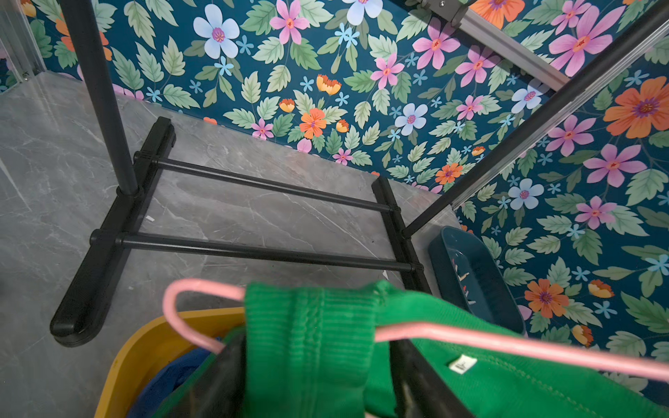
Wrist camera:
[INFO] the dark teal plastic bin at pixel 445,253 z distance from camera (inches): 22.2
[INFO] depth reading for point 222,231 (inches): 16.7
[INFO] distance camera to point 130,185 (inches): 13.7
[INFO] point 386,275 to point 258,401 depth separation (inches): 17.6
